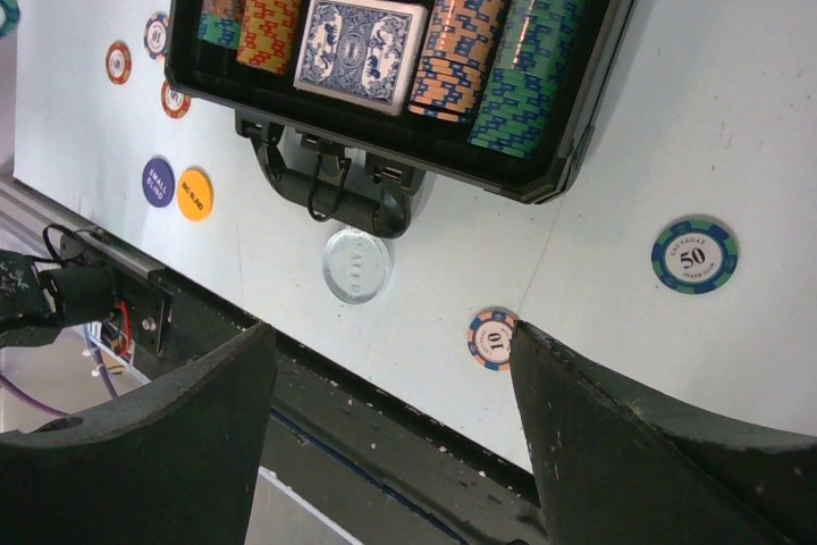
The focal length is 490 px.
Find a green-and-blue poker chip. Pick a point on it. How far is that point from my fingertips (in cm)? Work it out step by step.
Where the fingertips would meet: pixel (392, 331), depth ≈ 14.9 cm
Green-and-blue poker chip: pixel (696, 246), depth ≈ 25.9 cm
Ahead = object depth - fingertip depth = 25.9 - 14.9 = 11.0 cm
Right of the fingertips ≈ 16.2 cm
Down from the fingertips ≈ -3.2 cm
Distance = √(ahead² + right² + down²) = √(11.0² + 16.2² + (-3.2)²) = 19.8 cm
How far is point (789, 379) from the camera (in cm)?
24.7
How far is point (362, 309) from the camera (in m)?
0.378
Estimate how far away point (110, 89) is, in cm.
50.3
